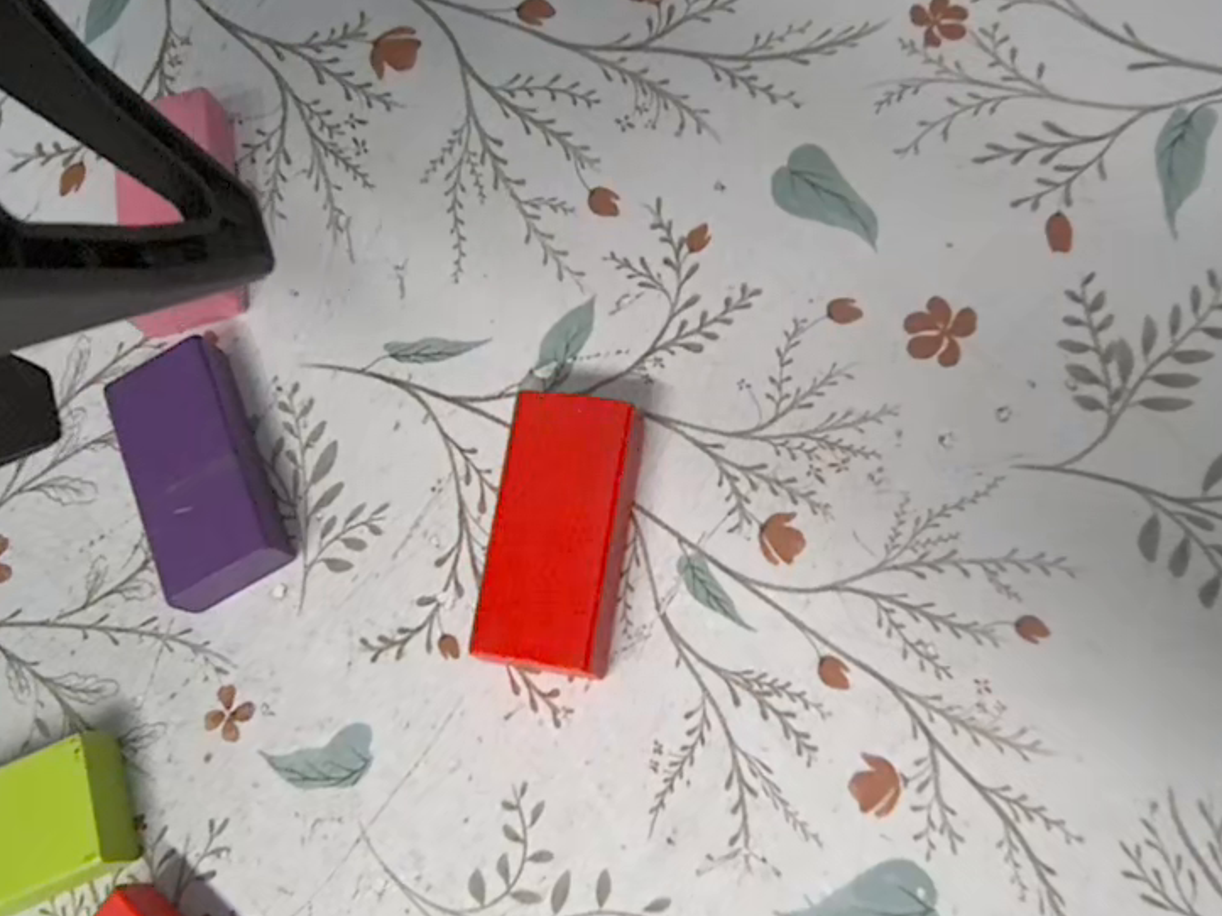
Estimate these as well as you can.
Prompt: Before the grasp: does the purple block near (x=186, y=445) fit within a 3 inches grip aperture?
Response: Yes.

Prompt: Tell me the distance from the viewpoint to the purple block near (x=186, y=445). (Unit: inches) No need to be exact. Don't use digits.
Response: Eleven inches.

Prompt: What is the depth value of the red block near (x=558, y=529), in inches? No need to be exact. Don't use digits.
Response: Ten inches.

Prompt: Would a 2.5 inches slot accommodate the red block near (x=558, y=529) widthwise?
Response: Yes.

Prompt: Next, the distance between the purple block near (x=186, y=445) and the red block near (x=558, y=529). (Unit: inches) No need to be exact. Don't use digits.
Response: Four inches.

